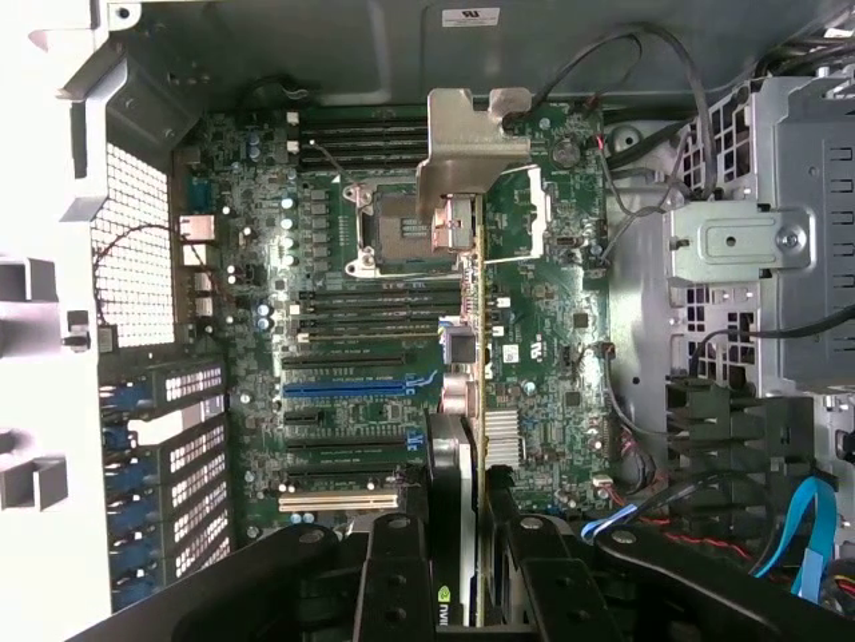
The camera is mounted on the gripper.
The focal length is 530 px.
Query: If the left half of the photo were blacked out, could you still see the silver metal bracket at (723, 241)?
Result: Yes
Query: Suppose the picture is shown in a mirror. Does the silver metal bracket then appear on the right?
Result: No
